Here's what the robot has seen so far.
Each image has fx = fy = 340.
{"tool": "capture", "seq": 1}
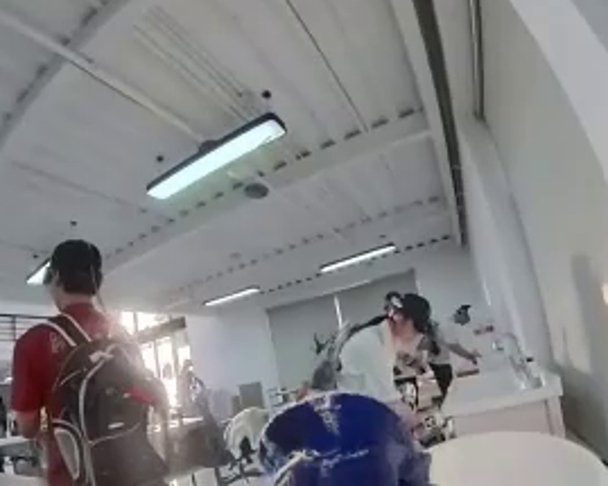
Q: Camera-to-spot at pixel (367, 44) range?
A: Approximately 2.31 m.
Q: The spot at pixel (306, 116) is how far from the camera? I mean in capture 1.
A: Approximately 2.94 m.
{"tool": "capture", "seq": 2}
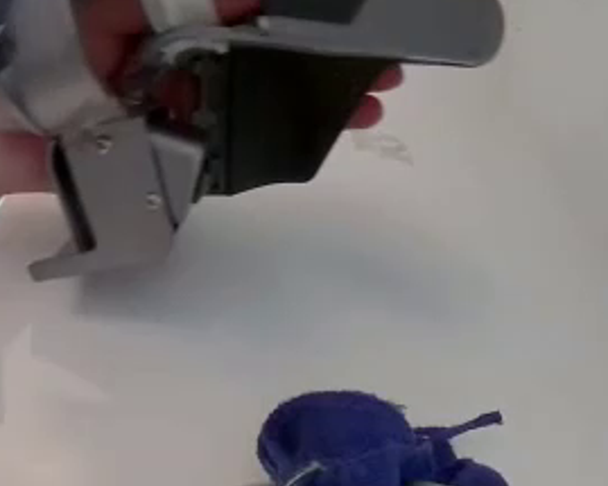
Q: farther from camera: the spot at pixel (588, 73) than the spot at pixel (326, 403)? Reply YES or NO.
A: YES.
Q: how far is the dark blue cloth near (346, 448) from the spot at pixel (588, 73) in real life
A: Approximately 0.50 m.
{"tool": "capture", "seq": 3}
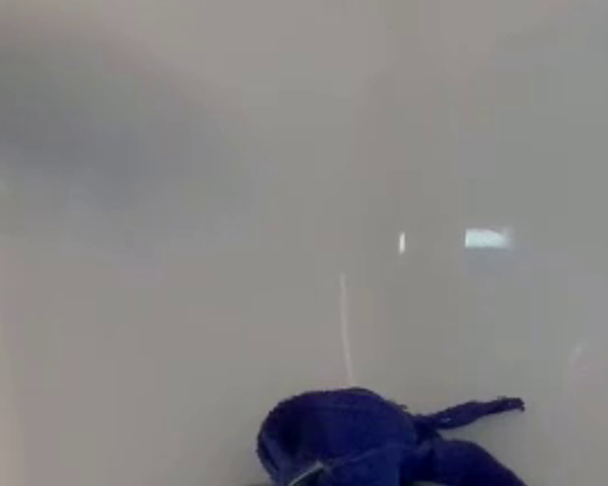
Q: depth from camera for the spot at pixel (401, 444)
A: Approximately 0.09 m.
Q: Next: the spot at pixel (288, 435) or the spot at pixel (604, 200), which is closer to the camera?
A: The spot at pixel (288, 435).
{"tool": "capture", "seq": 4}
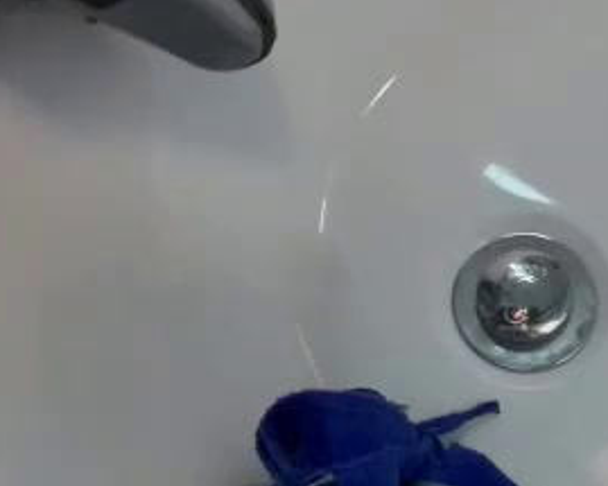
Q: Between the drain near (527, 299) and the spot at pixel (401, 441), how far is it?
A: Approximately 0.11 m.
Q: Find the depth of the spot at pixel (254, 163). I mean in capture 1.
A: Approximately 3.47 m.
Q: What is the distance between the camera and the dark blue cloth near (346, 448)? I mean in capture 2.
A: Approximately 0.08 m.
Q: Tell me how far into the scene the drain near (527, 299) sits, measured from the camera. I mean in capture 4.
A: Approximately 0.15 m.
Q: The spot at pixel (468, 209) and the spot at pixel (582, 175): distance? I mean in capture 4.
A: Approximately 0.07 m.
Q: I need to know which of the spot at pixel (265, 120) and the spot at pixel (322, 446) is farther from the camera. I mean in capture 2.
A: The spot at pixel (265, 120).
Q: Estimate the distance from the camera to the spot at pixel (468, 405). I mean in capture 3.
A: Approximately 0.11 m.
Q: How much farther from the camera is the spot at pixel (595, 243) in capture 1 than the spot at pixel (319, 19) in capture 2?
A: 0.93 m.
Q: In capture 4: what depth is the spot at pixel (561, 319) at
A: Approximately 0.14 m.
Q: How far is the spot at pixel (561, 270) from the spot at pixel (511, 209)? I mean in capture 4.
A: Approximately 0.05 m.
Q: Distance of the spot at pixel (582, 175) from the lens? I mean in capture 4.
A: Approximately 0.16 m.
